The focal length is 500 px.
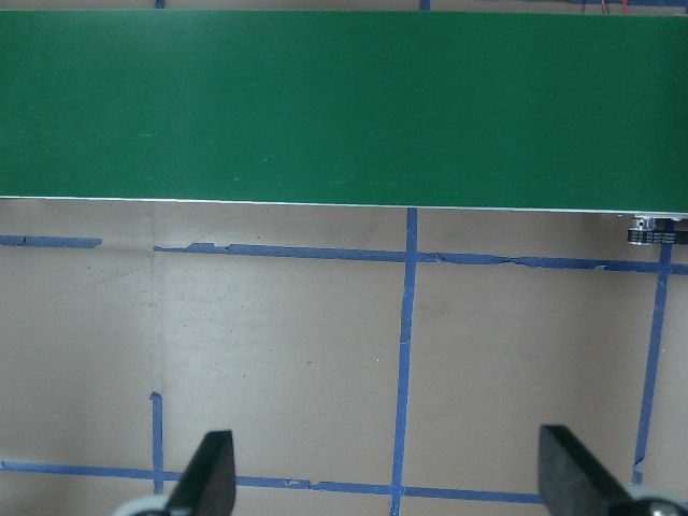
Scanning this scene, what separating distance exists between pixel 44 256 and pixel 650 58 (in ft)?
1.822

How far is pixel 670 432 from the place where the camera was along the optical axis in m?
0.486

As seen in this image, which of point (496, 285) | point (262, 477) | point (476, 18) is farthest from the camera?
point (262, 477)

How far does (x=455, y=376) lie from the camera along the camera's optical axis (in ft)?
1.594

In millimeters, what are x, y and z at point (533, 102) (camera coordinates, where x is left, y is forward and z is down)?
(-145, 383, -121)

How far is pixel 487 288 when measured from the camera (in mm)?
472

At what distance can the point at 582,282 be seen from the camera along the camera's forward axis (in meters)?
0.468

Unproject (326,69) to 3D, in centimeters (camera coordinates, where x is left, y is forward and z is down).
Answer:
(1.5, 38.6, -14.7)

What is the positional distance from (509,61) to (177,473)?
0.490m

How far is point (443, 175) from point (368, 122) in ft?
0.236

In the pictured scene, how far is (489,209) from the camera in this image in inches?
15.36

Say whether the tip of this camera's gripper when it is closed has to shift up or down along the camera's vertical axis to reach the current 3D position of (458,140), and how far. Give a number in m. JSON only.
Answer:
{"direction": "up", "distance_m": 0.151}

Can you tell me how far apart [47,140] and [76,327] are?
189mm

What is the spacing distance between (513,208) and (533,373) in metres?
0.184

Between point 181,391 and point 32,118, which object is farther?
point 181,391

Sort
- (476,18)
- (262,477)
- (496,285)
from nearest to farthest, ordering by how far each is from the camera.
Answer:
(476,18)
(496,285)
(262,477)

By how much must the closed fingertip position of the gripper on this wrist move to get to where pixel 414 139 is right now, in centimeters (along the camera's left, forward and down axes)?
(-4.2, 22.8, -15.2)

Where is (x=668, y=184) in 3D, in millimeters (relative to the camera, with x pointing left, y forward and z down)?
(-250, 384, -58)

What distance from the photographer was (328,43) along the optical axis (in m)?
0.384

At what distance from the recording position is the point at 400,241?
46.9cm

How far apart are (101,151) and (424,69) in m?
0.263

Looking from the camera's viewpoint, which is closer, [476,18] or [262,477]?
[476,18]

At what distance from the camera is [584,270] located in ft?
1.530

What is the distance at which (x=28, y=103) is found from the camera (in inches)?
15.66

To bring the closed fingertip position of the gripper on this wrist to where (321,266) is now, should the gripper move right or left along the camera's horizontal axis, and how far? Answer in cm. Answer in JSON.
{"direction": "left", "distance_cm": 3.4}

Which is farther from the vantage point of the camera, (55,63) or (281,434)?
(281,434)

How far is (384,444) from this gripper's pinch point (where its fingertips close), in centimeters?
36.1
